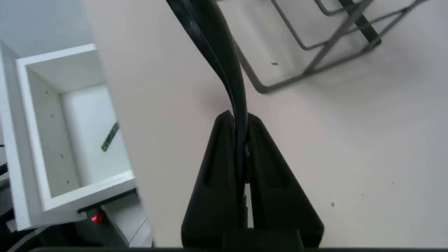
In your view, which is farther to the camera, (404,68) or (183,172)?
(404,68)

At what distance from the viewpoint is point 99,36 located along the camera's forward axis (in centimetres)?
19.9

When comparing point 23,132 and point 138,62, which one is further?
point 23,132

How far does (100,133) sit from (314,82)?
54.3 centimetres

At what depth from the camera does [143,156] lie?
17.7 centimetres

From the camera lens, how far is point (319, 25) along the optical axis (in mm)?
213

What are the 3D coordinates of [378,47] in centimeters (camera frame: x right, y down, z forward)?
(16.3, -8.1, 23.3)

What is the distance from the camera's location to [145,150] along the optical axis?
0.585 ft

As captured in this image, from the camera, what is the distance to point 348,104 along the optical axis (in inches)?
8.31

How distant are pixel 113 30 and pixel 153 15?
0.121 ft

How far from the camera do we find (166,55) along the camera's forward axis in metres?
0.198

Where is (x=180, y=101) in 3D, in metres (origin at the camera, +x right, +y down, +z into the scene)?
(-0.033, -0.020, 0.191)

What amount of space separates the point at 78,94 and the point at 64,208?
30.8 cm

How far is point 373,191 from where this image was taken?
7.56 inches

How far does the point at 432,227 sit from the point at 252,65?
0.206 metres

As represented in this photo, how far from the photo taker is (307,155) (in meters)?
0.194
